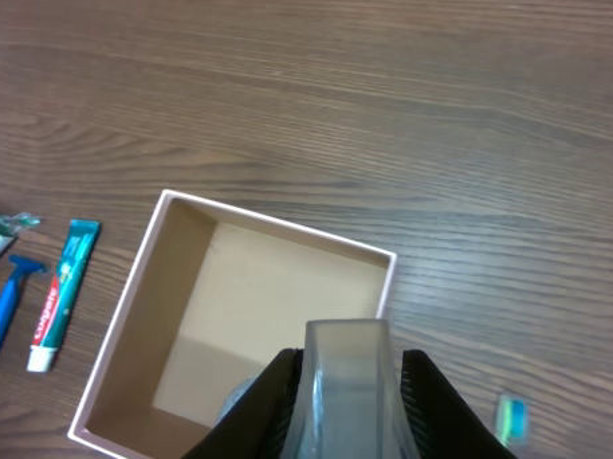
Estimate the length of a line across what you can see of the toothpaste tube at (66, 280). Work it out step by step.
Real span ≈ 14.7 cm
Edge pixels: (37, 370), (86, 220)
Span in the image = √((86 − 37)² + (370 − 220)²) = 158 px
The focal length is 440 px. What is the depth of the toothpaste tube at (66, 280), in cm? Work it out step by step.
Distance = focal length × real span / span in the image = 440 × 14.7 / 158 = 40.9 cm
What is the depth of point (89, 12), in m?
0.515
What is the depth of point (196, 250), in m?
0.401
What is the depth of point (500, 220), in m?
0.403
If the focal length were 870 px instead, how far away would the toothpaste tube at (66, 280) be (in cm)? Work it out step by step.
Distance = focal length × real span / span in the image = 870 × 14.7 / 158 = 80.9 cm
